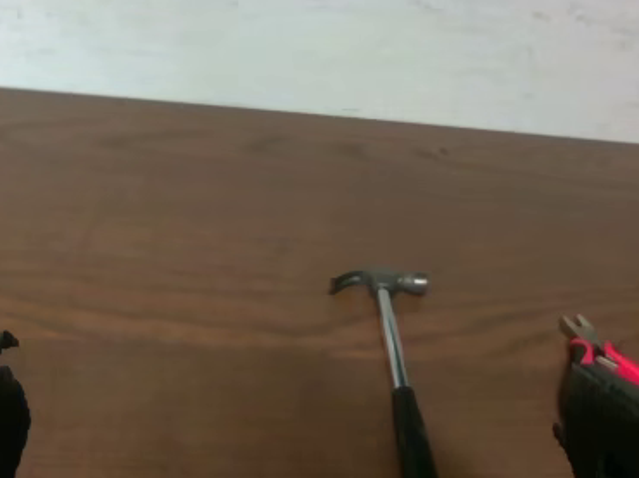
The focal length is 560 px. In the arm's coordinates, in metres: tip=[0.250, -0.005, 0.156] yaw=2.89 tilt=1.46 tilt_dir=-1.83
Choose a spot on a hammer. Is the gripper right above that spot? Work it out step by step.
Hammer: at (398, 364)
Where the gripper would land: below the picture
Error right in the picture ≈ 0.073 m
Error up in the picture ≈ 0.164 m
Picture right, in the arm's axes = (cos(yaw), sin(yaw)) = (cos(2.89), sin(2.89)) = (-0.969, 0.249)
Picture up, in the arm's axes = (-sin(yaw), cos(yaw)) = (-0.249, -0.969)
Move = error right × picture right + error up × picture up = 0.073 × (-0.969, 0.249) + 0.164 × (-0.249, -0.969) = (-0.112, -0.141) m
Target = tip + move = (0.250, -0.005) + (-0.112, -0.141) = (0.138, -0.146) m
Distance to move = √((-0.112)² + (-0.141)²) = 0.180 m
Lined up (within 0.02 m)? 0.180 ≥ 0.02, so no
